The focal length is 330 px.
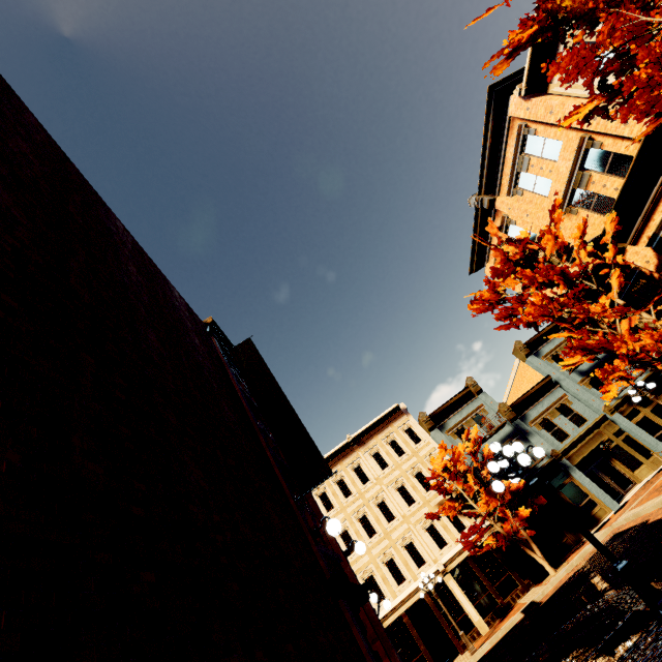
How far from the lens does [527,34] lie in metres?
8.09

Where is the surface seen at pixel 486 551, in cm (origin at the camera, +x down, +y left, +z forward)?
(1248, -880, 1870)

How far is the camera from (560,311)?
12.8 meters

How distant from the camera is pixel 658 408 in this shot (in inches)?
894

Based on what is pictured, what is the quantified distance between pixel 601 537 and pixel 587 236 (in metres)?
15.0

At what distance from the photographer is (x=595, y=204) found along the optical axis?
1532 centimetres

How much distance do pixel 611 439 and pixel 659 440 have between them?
272 centimetres

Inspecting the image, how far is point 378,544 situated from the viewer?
21891mm

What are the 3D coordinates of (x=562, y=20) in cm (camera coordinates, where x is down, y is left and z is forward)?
(-659, -490, 702)

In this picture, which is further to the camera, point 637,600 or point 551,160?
point 551,160

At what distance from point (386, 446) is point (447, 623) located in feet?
35.0

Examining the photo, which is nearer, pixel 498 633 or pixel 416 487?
pixel 498 633

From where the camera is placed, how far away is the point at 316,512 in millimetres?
9492

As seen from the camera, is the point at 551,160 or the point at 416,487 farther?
the point at 416,487

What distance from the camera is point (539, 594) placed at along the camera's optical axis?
15.9 meters

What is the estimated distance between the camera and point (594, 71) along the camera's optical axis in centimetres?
664

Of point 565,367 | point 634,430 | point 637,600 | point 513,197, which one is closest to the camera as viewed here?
point 637,600

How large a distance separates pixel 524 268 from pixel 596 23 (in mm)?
9356

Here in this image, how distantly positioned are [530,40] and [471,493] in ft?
71.8

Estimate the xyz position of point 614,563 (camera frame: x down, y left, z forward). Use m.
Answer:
(4.26, -5.20, 6.07)

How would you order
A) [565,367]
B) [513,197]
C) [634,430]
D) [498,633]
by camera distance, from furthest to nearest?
[634,430]
[513,197]
[498,633]
[565,367]

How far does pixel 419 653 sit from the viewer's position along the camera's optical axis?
1831 centimetres

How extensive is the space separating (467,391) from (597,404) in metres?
8.60
